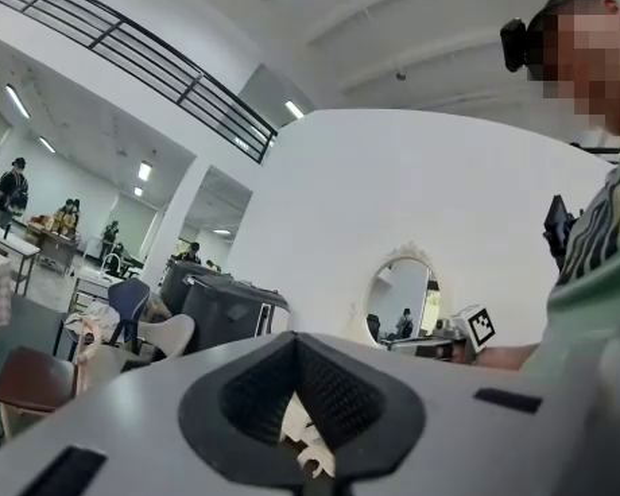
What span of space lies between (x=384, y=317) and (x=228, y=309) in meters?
0.941

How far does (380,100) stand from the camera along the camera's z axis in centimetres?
403.5

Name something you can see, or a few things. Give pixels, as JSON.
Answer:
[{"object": "mirror", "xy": [400, 301]}]

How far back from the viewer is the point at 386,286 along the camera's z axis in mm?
1294

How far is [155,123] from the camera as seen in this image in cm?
182.1

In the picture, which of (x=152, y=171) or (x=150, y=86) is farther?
(x=152, y=171)

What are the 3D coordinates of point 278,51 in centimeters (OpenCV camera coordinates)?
(-55.3, -391.9, 299.6)

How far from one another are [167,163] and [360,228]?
3.675 m

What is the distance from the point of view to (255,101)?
3.563 metres

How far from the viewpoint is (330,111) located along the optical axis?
2.469 meters

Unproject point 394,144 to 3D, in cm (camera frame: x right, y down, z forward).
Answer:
(74.6, -88.1, 158.4)

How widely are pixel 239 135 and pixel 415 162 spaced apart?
266.4 cm

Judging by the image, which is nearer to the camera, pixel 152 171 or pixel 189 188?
pixel 189 188

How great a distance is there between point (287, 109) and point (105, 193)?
5.637 meters

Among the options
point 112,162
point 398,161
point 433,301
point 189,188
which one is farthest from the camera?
point 112,162

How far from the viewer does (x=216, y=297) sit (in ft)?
3.384

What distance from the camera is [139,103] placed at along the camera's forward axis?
5.301 ft

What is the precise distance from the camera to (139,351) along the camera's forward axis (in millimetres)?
985
